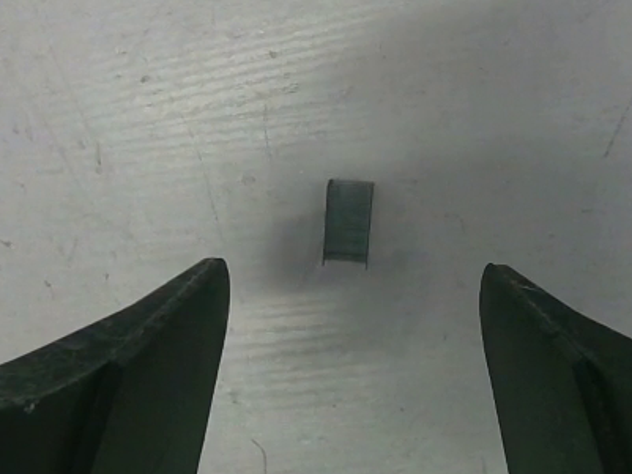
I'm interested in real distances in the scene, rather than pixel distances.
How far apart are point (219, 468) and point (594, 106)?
0.155m

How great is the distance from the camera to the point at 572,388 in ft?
0.280

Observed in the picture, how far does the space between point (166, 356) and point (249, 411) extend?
0.094 m

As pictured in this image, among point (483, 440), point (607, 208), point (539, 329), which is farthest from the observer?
point (483, 440)

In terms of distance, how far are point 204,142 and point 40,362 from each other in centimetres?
9.8

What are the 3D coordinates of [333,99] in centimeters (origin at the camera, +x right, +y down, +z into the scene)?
(0.5, -3.8, 16.9)

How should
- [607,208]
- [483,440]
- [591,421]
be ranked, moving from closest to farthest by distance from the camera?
[591,421]
[607,208]
[483,440]

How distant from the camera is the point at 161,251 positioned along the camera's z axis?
18.5 centimetres

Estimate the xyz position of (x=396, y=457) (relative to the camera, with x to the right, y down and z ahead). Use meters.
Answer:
(0.025, 0.067, 0.192)

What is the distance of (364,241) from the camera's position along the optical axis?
0.177 metres

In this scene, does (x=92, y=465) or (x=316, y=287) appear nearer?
(x=92, y=465)

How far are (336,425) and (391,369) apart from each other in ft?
0.082

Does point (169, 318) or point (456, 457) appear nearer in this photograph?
point (169, 318)

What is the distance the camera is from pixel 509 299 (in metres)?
0.121

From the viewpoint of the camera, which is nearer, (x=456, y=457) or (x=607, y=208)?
(x=607, y=208)

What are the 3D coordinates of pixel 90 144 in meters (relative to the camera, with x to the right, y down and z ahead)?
(-0.063, -0.027, 0.179)

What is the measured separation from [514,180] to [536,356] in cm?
7.7

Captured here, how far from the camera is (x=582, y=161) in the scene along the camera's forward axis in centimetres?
16.5

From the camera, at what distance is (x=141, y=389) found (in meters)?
0.095

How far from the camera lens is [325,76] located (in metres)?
0.167

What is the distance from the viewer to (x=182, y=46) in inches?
6.68

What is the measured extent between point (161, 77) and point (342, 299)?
81mm

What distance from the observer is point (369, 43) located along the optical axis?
164 millimetres
